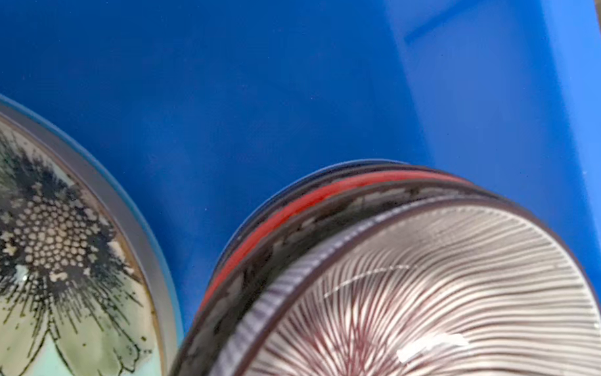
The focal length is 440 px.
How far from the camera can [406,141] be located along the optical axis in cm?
21.4

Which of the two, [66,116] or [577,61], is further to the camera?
[66,116]

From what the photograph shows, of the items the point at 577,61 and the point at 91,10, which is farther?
the point at 91,10

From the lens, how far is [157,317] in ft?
0.521

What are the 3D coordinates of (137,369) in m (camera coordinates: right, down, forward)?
(-0.055, 0.059, 0.162)

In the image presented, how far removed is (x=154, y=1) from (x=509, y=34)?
0.462ft

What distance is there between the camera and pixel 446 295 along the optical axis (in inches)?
4.48

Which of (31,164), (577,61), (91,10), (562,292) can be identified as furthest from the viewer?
(91,10)

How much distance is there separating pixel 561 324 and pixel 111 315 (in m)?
0.142

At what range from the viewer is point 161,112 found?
0.641 ft

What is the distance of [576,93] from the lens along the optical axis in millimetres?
126

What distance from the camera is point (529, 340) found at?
10.7 cm

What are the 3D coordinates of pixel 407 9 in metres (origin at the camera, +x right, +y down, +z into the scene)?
(0.048, -0.074, 0.193)

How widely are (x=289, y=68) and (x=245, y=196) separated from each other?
0.187 ft

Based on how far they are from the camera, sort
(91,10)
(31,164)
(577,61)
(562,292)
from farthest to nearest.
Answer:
(91,10)
(31,164)
(577,61)
(562,292)

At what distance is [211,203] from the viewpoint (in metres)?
0.200

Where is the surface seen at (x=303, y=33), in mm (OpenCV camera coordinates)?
(3, -65, 204)

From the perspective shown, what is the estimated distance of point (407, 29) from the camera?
198 mm

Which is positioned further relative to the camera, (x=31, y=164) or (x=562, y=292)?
(x=31, y=164)

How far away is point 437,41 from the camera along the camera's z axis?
17.9 cm

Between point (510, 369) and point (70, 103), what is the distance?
0.597ft

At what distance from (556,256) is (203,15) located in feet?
0.539

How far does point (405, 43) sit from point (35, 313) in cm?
17.7
